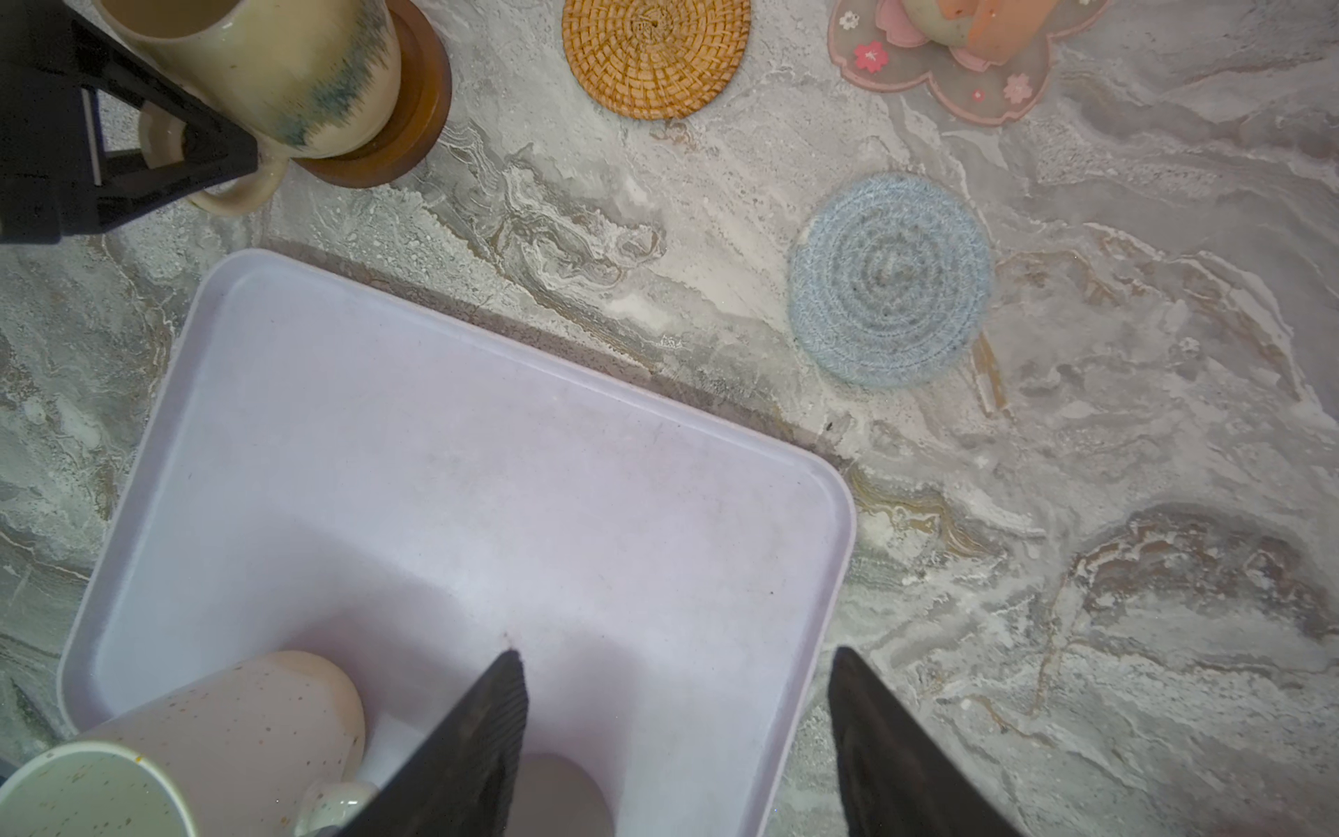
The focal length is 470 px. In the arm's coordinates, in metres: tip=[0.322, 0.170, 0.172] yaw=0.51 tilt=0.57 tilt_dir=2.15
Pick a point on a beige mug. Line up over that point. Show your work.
Beige mug: pixel (295, 65)
Where the gripper would land: (686, 547)
Gap right in the picture ≈ -0.166 m
Gap up in the picture ≈ 0.197 m
Picture right, in the arm's axes = (cos(yaw), sin(yaw)) = (cos(0.51), sin(0.51)) = (0.873, 0.488)
Picture up, in the arm's axes = (-sin(yaw), cos(yaw)) = (-0.488, 0.873)
Move = gap right · picture right + gap up · picture up = -0.166 · (0.873, 0.488) + 0.197 · (-0.488, 0.873) = (-0.241, 0.091) m
Target = tip + move = (0.322, 0.170) + (-0.241, 0.091) = (0.081, 0.261) m
Distance to move = √((-0.241)² + 0.091²) = 0.258 m
Lined up before the move (within 0.02 m)? 0.258 ≥ 0.02, so no
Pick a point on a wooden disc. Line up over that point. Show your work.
Wooden disc: pixel (653, 54)
Where the gripper would land: (686, 547)
Gap right in the picture ≈ -0.019 m
Gap up in the picture ≈ 0.256 m
Picture right, in the arm's axes = (cos(yaw), sin(yaw)) = (cos(0.51), sin(0.51)) = (0.873, 0.488)
Picture up, in the arm's axes = (-sin(yaw), cos(yaw)) = (-0.488, 0.873)
Move = gap right · picture right + gap up · picture up = -0.019 · (0.873, 0.488) + 0.256 · (-0.488, 0.873) = (-0.142, 0.214) m
Target = tip + move = (0.322, 0.170) + (-0.142, 0.214) = (0.180, 0.384) m
Distance to move = √((-0.142)² + 0.214²) = 0.257 m
Lined up before the move (within 0.02 m)? 0.257 ≥ 0.02, so no
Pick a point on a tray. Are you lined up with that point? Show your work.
Tray: pixel (406, 498)
Where the gripper would land: (686, 547)
Gap right in the picture ≈ -0.156 m
Gap up in the picture ≈ 0.022 m
Picture right, in the arm's axes = (cos(yaw), sin(yaw)) = (cos(0.51), sin(0.51)) = (0.873, 0.488)
Picture up, in the arm's axes = (-sin(yaw), cos(yaw)) = (-0.488, 0.873)
Move = gap right · picture right + gap up · picture up = -0.156 · (0.873, 0.488) + 0.022 · (-0.488, 0.873) = (-0.147, -0.057) m
Target = tip + move = (0.322, 0.170) + (-0.147, -0.057) = (0.175, 0.113) m
Distance to move = √((-0.147)² + (-0.057)²) = 0.158 m
Lined up (within 0.02 m)? 0.158 ≥ 0.02, so no
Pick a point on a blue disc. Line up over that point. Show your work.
Blue disc: pixel (890, 263)
Where the gripper would land: (686, 547)
Gap right in the picture ≈ 0.108 m
Gap up in the picture ≈ 0.140 m
Picture right, in the arm's axes = (cos(yaw), sin(yaw)) = (cos(0.51), sin(0.51)) = (0.873, 0.488)
Picture up, in the arm's axes = (-sin(yaw), cos(yaw)) = (-0.488, 0.873)
Move = gap right · picture right + gap up · picture up = 0.108 · (0.873, 0.488) + 0.140 · (-0.488, 0.873) = (0.026, 0.175) m
Target = tip + move = (0.322, 0.170) + (0.026, 0.175) = (0.348, 0.345) m
Distance to move = √(0.026² + 0.175²) = 0.177 m
Lined up before the move (within 0.02 m)? 0.177 ≥ 0.02, so no
